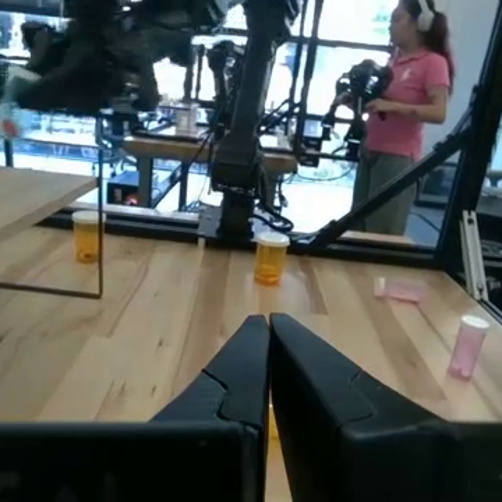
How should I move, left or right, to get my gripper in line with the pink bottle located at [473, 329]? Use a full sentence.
Aligning the TCP with the pink bottle located at [473, 329] requires a shift to the right.
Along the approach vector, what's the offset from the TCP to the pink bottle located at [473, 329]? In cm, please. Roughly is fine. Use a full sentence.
Looking down the gripper's axis, the fingertips are behind the pink bottle located at [473, 329] by 29 cm.
